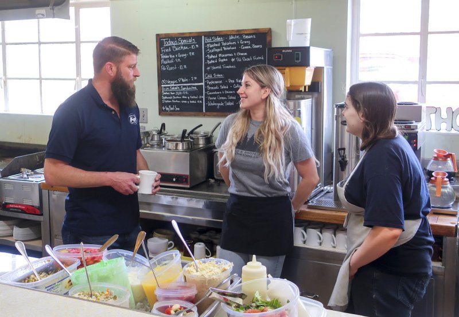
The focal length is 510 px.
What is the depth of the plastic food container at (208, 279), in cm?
143.1
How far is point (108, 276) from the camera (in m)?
1.479
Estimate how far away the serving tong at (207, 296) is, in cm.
131.4
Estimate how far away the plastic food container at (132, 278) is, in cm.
160.8
